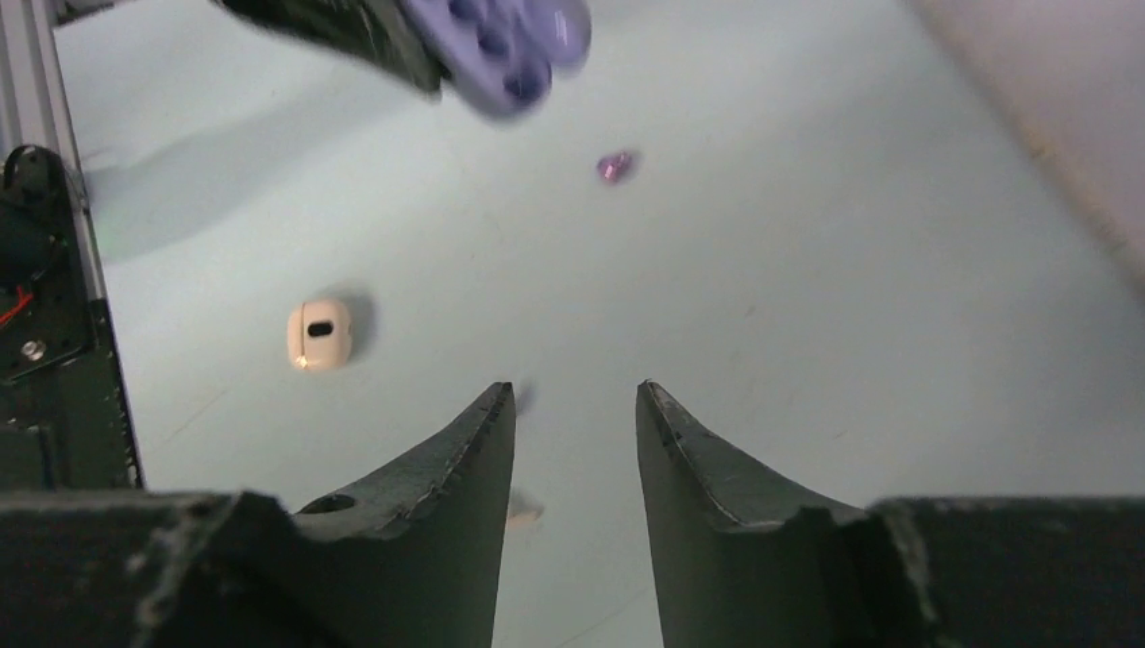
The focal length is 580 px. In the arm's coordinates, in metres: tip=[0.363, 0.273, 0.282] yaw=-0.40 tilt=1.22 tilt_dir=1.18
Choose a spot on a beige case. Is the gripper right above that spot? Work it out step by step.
Beige case: pixel (320, 317)
Going straight down, the gripper lands at: (591, 475)
Gap right in the image ≈ -0.195 m
Gap up in the image ≈ 0.111 m
Image right, in the arm's axes = (cos(yaw), sin(yaw)) = (cos(-0.40), sin(-0.40)) = (0.921, -0.389)
Image up, in the arm's axes = (-sin(yaw), cos(yaw)) = (0.389, 0.921)
Move = gap right * image right + gap up * image up = -0.195 * (0.921, -0.389) + 0.111 * (0.389, 0.921) = (-0.136, 0.178) m
New position = tip + move = (0.363, 0.273) + (-0.136, 0.178) = (0.227, 0.451) m
Distance to move = sqrt((-0.136)^2 + 0.178^2) = 0.224 m
Lined up (within 0.02 m)? 0.224 >= 0.02, so no
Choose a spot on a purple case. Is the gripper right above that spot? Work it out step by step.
Purple case: pixel (502, 41)
Going straight down, the gripper lands at: (591, 475)
Gap right in the image ≈ -0.024 m
Gap up in the image ≈ 0.124 m
Image right, in the arm's axes = (cos(yaw), sin(yaw)) = (cos(-0.40), sin(-0.40)) = (0.921, -0.389)
Image up, in the arm's axes = (-sin(yaw), cos(yaw)) = (0.389, 0.921)
Move = gap right * image right + gap up * image up = -0.024 * (0.921, -0.389) + 0.124 * (0.389, 0.921) = (0.026, 0.124) m
New position = tip + move = (0.363, 0.273) + (0.026, 0.124) = (0.389, 0.397) m
Distance to move = sqrt(0.026^2 + 0.124^2) = 0.127 m
Lined up (within 0.02 m)? 0.127 >= 0.02, so no
